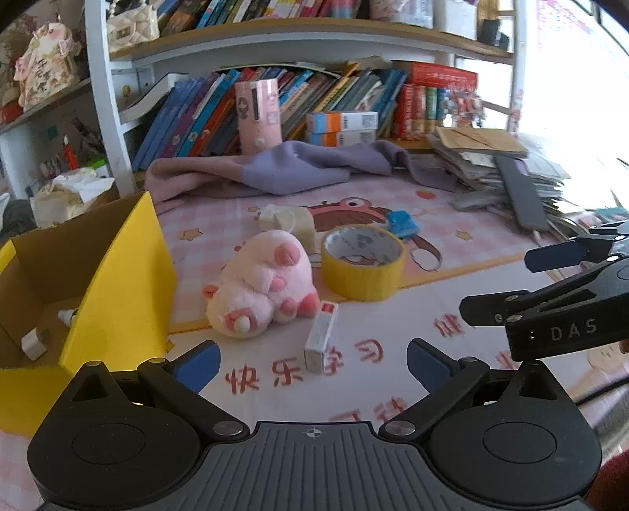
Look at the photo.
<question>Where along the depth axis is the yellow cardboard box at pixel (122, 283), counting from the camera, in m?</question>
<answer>0.184 m</answer>
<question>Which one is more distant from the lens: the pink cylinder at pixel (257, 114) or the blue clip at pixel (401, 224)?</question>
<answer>the pink cylinder</answer>
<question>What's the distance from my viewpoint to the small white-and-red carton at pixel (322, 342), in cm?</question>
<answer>22.0 cm</answer>
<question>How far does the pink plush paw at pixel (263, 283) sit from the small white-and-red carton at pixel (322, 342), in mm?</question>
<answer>67 mm</answer>
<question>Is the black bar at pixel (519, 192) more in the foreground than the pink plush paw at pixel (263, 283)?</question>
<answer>nope</answer>
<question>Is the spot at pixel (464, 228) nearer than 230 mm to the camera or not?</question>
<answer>nope</answer>
